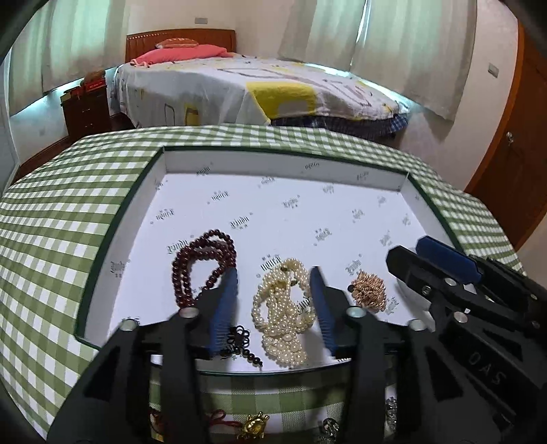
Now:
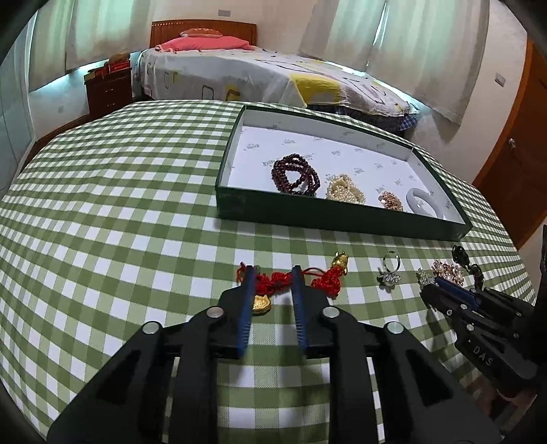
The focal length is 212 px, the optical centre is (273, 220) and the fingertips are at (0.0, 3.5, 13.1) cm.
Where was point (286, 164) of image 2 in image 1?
[197, 249]
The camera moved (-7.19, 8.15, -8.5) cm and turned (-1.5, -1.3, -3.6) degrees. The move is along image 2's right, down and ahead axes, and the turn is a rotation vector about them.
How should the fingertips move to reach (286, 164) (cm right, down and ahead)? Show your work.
Same point in image 1: (197, 249)
Lens distortion: small
Without the rotation = (197, 249) rotated by (1.5, 1.3, 3.6) degrees = (201, 239)
Disparity in x = 201 - 286 = -85 px
Pixels from centre = 201 - 273 = -72 px
Depth = (focal length * move right - pixels from centre * move ahead) / disparity = (212 * (-7.19) - (-72) * (-8.5)) / (-85) = (-1524.28 - 612) / (-85) = -2136.28 / (-85) = 25.1 cm
Right of the camera ~ 1.5 cm
Down from the camera ~ -6.9 cm
Offset = (right, down, depth) - fingertips = (1.5, -6.9, 25.1) - (0.0, 3.5, 13.1) = (1.5, -10.4, 12.0) cm
Between the fingers? no
